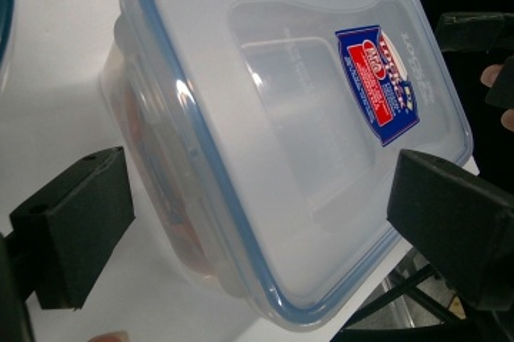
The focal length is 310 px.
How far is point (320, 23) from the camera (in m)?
0.120
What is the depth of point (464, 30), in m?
0.210
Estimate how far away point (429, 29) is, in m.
0.191
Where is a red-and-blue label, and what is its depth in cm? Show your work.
Location: (373, 66)
Edges: (357, 29), (402, 133)
Size in the image = sqrt((402 - 357)^2 + (133 - 29)^2) = 113 px
Real size: about 5.0 cm
Depth = focal length * real size / size in the image = 310 * 5.0 / 113 = 13.7 cm
